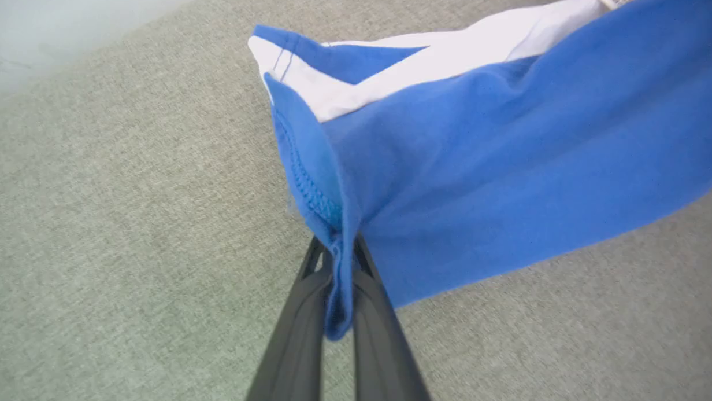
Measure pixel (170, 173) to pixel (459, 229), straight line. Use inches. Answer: Approximately 6 inches.
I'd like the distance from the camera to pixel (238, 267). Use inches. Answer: 5 inches.
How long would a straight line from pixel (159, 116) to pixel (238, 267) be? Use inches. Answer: Approximately 4 inches.
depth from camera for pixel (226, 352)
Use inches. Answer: I'd say 5 inches.
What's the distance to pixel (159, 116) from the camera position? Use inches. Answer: Maybe 6 inches.
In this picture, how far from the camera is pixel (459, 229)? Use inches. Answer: Pixel (459, 229) sits about 5 inches away.
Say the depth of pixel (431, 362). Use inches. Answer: Estimated at 5 inches.
